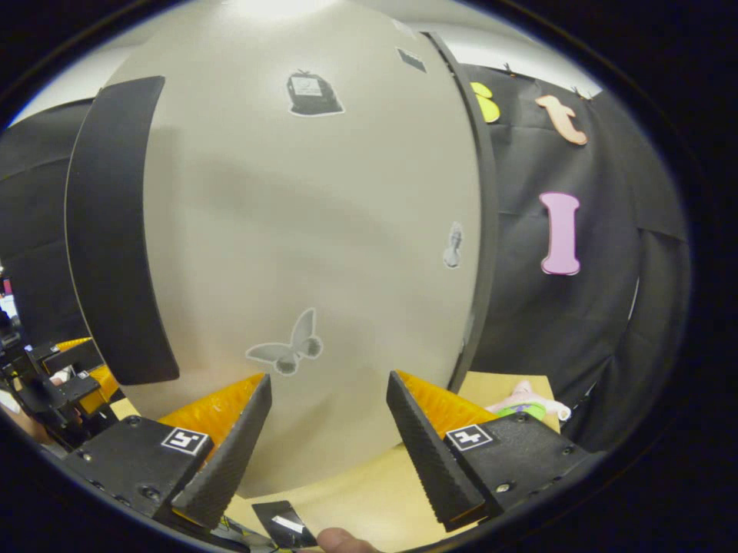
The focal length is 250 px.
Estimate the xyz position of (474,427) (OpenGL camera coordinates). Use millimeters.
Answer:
(47, -67, -75)

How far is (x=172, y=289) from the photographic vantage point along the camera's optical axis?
0.083 m

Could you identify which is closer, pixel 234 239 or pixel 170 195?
pixel 170 195

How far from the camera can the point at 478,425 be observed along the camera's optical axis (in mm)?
76

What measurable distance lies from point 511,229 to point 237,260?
32.35 inches

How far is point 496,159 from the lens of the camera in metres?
0.675

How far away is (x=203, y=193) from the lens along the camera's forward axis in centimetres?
8.4

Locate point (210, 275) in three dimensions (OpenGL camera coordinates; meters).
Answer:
(-0.071, 0.001, -0.095)

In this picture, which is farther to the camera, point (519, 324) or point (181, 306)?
point (519, 324)

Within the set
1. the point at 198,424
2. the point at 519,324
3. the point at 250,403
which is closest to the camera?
the point at 198,424

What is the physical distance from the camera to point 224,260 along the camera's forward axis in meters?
0.099

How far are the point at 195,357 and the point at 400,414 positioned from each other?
0.385 ft

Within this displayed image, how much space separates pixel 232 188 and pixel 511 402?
0.702 metres

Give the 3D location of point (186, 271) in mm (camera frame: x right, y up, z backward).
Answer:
(-79, 3, -87)

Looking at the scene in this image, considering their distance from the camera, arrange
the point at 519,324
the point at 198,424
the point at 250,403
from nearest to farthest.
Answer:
the point at 198,424
the point at 250,403
the point at 519,324

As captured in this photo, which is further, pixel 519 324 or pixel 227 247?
pixel 519 324

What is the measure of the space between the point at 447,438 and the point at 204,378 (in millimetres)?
122

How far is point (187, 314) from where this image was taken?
0.089m

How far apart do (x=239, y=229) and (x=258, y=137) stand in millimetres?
55

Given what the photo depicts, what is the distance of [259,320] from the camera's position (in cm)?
11.9

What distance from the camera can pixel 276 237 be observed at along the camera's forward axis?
116 millimetres

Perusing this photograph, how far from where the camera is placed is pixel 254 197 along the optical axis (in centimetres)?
10.3
